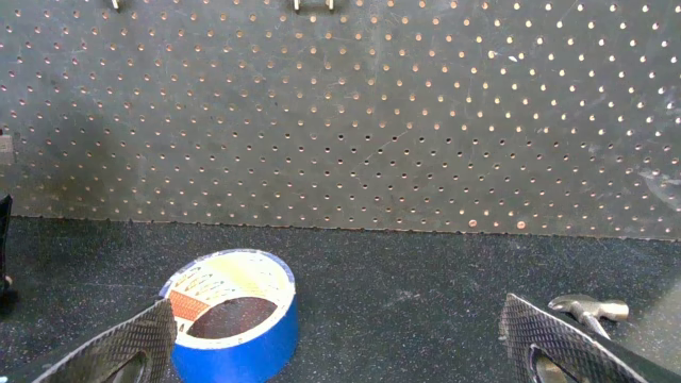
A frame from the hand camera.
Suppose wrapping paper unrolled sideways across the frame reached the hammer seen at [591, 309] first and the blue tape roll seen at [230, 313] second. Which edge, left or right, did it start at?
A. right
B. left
A.
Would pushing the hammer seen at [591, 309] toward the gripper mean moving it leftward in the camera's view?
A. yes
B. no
A.
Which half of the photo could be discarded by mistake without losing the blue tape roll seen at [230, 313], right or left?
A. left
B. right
B.
